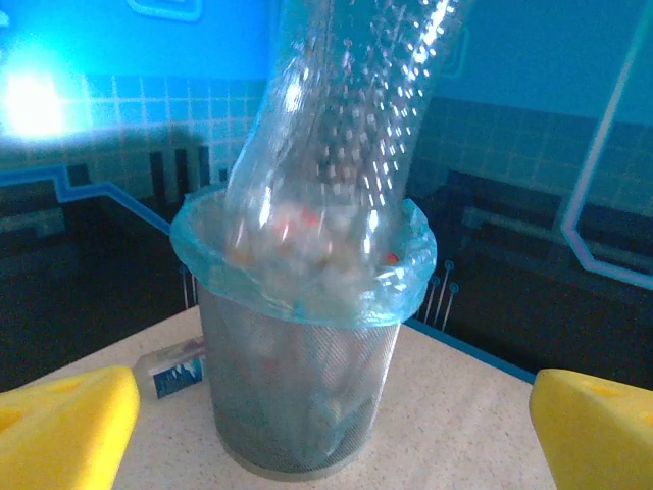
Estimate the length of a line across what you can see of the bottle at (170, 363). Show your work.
Physical size ≈ 5.9 cm
Edges: (165, 348), (179, 389)
Size in pixels = √((179 - 165)² + (389 - 348)²) = 43 px
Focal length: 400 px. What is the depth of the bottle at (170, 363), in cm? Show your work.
Distance from the camera = focal length · physical size / size in pixels = 400 · 5.9 / 43 = 54.9 cm
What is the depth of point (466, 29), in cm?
58.8
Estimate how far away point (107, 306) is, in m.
0.607
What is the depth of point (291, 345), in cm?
36.1
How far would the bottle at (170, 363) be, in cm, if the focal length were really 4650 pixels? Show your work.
Distance from the camera = focal length · physical size / size in pixels = 4650 · 5.9 / 43 = 638.0 cm
